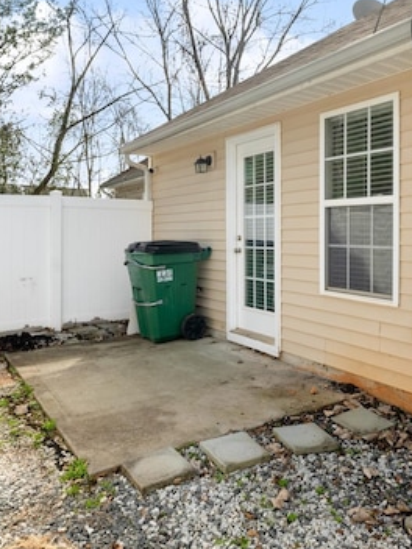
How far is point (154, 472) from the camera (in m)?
2.54
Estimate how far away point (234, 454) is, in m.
2.75
